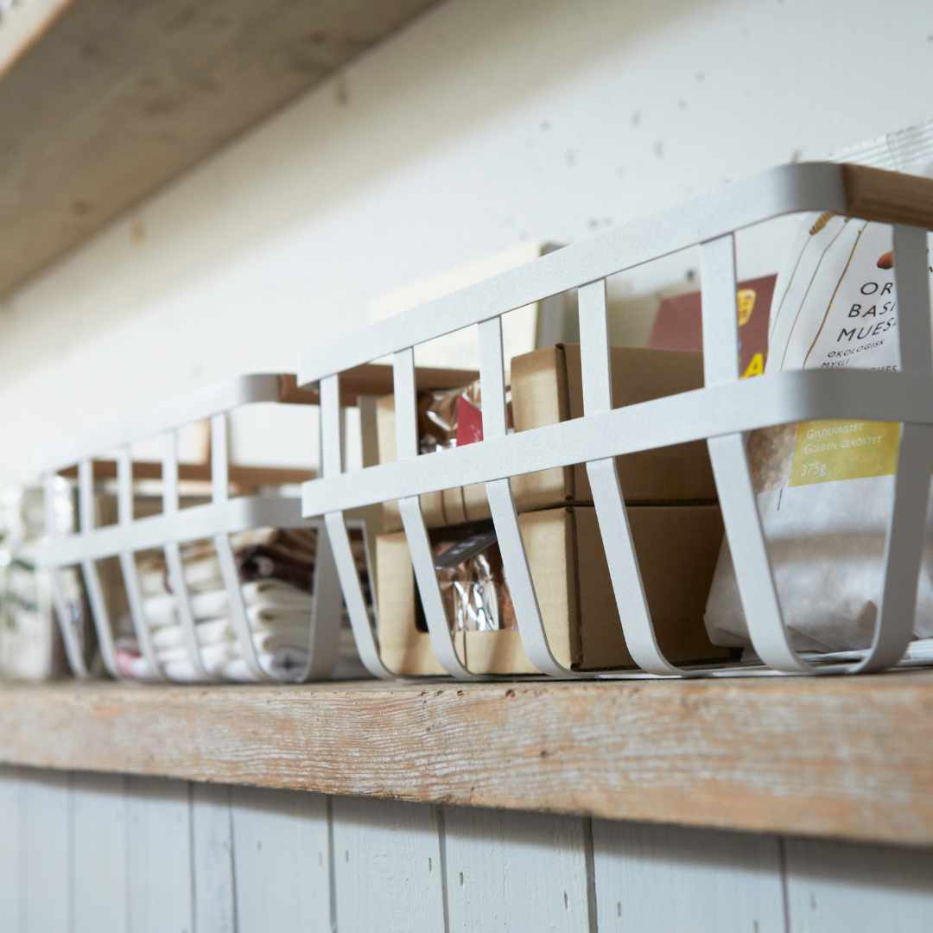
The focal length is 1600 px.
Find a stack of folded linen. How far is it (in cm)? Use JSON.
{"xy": [211, 612], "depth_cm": 96.1}
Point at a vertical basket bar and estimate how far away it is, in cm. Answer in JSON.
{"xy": [737, 461], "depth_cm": 61.5}
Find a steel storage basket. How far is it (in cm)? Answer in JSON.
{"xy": [183, 526], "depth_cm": 91.0}
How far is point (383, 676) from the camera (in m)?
0.806
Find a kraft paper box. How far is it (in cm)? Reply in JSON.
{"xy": [569, 594], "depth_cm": 70.9}
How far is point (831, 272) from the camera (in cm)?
73.0
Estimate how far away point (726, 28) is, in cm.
93.3
